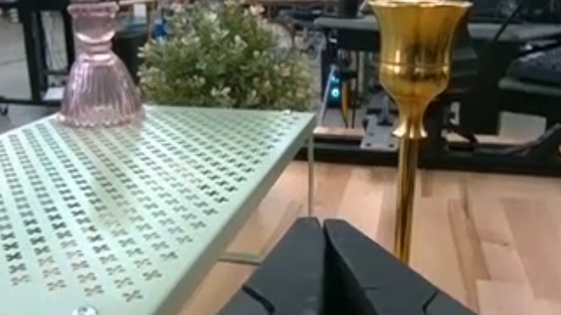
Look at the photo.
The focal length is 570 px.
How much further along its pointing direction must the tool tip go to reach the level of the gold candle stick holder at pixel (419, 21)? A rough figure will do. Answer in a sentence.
The remaining forward travel before the fingers are even with the gold candle stick holder at pixel (419, 21) is 8 centimeters.

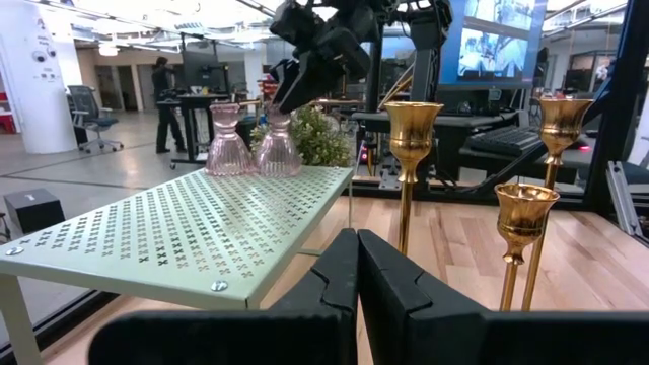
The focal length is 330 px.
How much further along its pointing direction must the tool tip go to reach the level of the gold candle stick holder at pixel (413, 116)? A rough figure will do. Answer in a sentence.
The remaining forward travel before the fingers are even with the gold candle stick holder at pixel (413, 116) is 8 centimeters.

